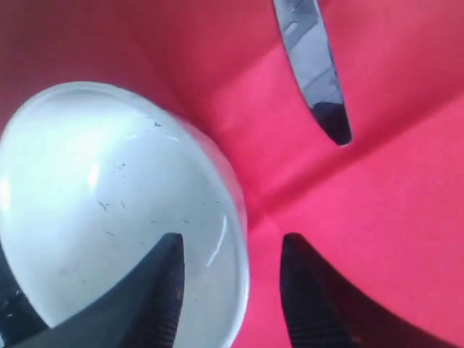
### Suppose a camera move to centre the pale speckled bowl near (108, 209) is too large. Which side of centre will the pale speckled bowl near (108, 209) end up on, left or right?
Right.

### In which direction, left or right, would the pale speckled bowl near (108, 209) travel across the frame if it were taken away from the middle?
Left.

